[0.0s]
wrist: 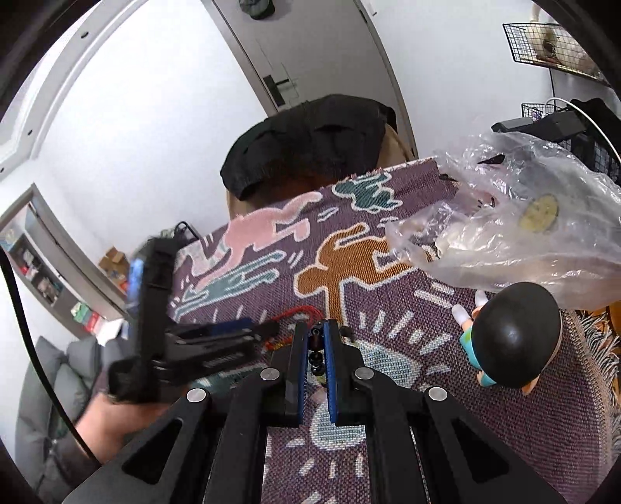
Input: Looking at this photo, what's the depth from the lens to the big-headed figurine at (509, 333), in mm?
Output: 92
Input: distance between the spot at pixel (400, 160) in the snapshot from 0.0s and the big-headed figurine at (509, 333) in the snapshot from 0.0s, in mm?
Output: 537
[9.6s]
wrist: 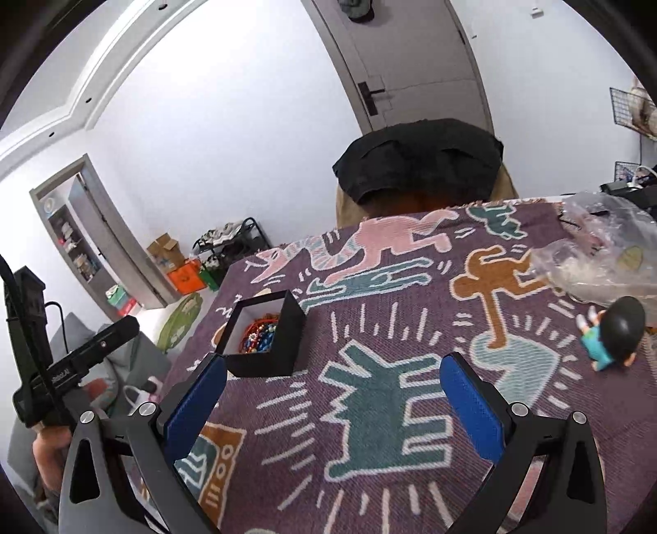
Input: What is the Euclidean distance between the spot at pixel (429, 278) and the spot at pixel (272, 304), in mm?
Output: 250
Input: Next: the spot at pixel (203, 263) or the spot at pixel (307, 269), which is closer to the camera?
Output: spot at pixel (307, 269)
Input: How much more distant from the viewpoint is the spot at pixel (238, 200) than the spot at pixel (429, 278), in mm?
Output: 1493
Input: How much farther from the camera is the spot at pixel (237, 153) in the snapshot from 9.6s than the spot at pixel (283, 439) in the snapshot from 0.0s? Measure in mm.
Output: 1421
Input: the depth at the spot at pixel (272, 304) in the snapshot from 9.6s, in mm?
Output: 401
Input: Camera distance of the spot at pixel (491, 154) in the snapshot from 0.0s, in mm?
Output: 199
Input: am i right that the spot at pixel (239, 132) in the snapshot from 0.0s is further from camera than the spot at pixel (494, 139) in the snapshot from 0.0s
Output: yes
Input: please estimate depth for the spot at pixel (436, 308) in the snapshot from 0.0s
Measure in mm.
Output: 201
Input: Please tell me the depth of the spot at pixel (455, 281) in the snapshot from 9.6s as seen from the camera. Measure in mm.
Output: 340
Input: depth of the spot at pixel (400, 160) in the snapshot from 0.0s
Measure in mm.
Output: 523
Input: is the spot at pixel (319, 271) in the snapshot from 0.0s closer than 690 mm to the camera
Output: yes
